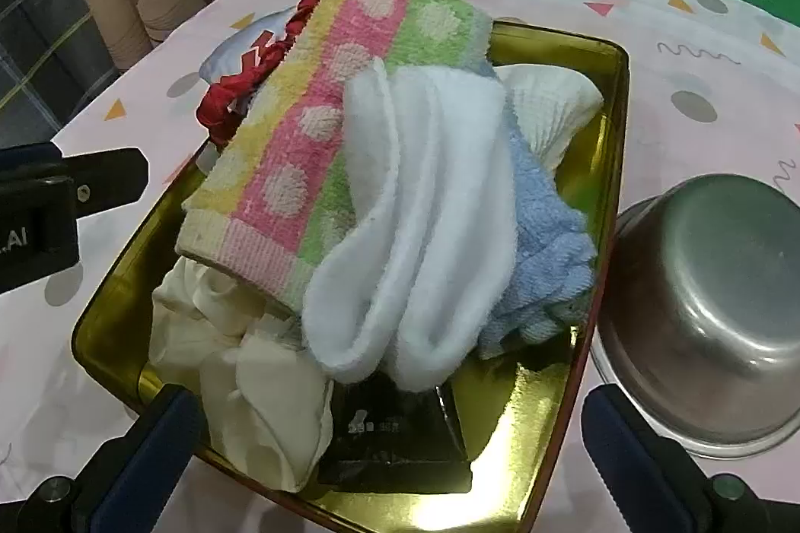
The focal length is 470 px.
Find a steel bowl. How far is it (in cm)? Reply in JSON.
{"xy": [721, 309], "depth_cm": 12.7}
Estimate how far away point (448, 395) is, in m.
0.153
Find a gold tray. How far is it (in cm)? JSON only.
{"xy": [514, 401], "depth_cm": 16.1}
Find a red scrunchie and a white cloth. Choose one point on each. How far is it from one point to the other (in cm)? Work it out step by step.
Red scrunchie: at (213, 113), depth ≈ 18.7 cm
White cloth: at (403, 295), depth ≈ 10.4 cm
Gap in the image plane ≈ 10.6 cm
Depth gap = 18.7 − 10.4 = 8.3 cm
Distance = √(gap in the image plane² + depth gap²) = √(10.6² + 8.3²) = 13.5 cm
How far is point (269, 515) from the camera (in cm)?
15.1
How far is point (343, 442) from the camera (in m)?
0.147
